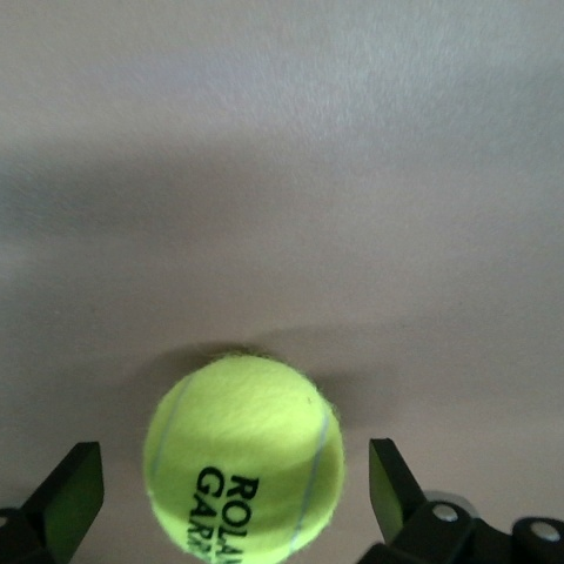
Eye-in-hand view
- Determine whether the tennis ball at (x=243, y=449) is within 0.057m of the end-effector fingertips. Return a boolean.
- true
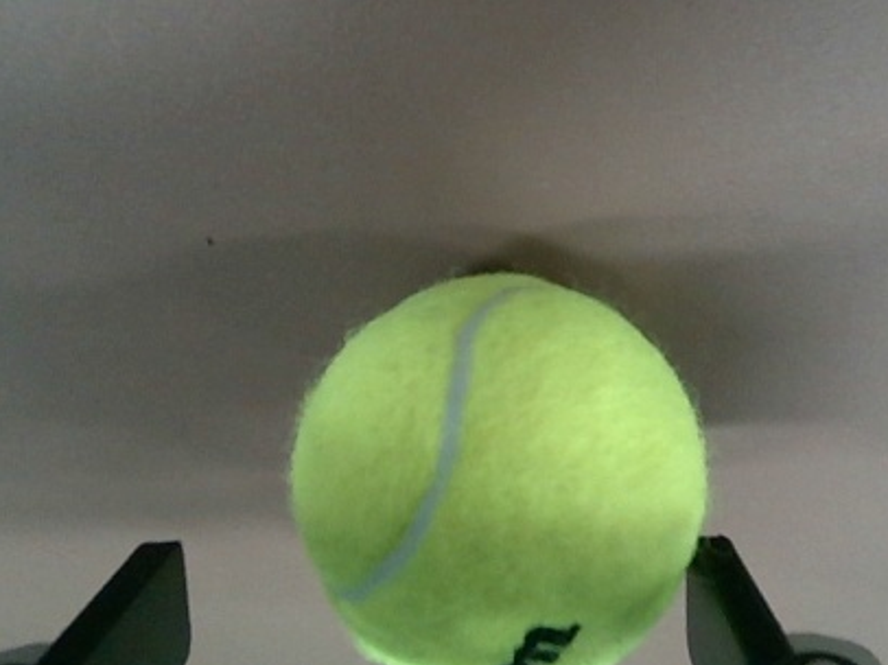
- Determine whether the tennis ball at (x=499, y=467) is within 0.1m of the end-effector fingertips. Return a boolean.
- true
